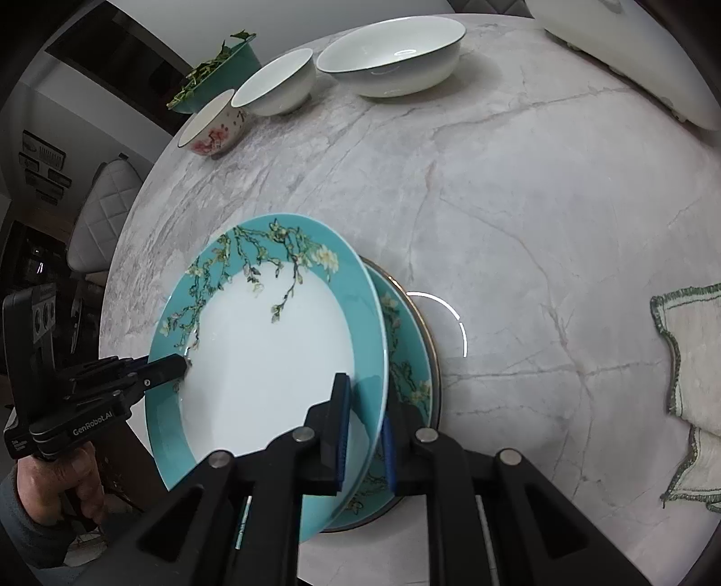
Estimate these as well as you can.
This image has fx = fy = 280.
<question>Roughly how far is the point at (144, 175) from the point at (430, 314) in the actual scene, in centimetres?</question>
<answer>255.6 cm</answer>
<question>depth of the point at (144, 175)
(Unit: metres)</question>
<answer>1.537 m</answer>
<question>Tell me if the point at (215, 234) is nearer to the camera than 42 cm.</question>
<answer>yes</answer>
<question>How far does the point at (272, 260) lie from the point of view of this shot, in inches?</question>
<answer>7.1 in</answer>
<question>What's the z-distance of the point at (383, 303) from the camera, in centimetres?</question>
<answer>15.0 cm</answer>
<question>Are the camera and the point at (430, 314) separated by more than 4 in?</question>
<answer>yes</answer>
